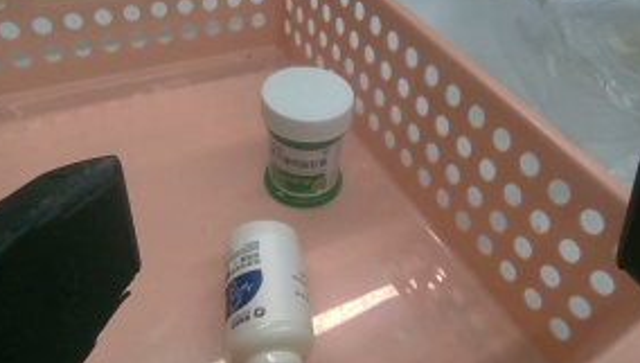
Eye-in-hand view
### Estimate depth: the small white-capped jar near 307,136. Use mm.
205 millimeters

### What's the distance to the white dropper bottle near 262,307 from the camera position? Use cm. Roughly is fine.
17 centimeters

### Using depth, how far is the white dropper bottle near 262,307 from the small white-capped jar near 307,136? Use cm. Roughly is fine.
7 centimeters

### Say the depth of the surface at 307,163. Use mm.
219 millimeters

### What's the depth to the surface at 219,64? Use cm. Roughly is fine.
32 centimeters

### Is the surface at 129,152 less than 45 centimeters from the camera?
yes

